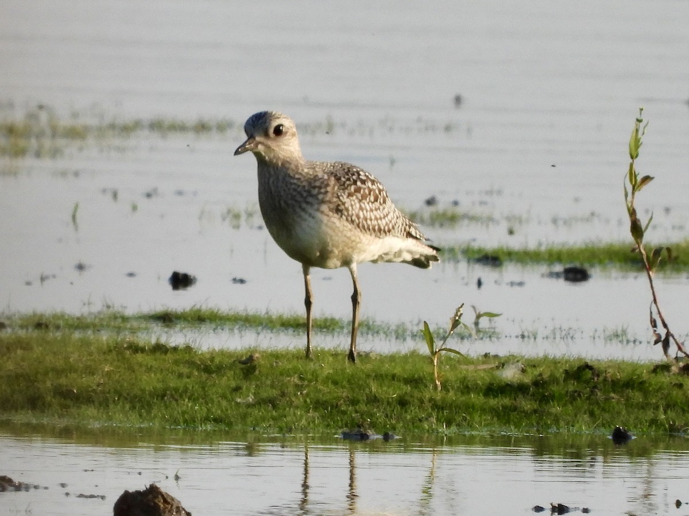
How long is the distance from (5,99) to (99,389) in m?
19.4

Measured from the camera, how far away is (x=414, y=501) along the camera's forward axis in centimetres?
830

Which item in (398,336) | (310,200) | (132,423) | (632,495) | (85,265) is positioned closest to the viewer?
(632,495)

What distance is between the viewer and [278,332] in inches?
558

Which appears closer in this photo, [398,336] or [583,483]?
[583,483]

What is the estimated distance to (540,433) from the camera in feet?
34.1

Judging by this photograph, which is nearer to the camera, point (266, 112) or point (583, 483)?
point (583, 483)

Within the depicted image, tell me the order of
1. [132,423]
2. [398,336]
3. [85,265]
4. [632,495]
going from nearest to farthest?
[632,495] → [132,423] → [398,336] → [85,265]

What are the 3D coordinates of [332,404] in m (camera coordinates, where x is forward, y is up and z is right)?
(10.57, -1.02, -0.08)

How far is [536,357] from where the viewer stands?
41.7ft

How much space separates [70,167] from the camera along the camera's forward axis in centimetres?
2356

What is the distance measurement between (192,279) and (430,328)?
3.26 metres

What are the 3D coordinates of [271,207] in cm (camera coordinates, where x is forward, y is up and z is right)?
(1212, 40, -58)

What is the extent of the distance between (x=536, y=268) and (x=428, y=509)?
9.94 m

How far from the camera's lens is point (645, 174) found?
2317 centimetres

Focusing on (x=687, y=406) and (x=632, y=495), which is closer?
(x=632, y=495)

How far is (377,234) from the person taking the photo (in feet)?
42.2

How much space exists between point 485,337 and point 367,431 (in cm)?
432

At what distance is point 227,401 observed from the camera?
10.6 metres

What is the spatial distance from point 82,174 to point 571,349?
11.2m

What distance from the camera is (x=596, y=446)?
9984 millimetres

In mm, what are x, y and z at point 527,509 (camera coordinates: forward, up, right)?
(8258, -1361, 988)

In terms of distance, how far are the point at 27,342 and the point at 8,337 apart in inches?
13.8
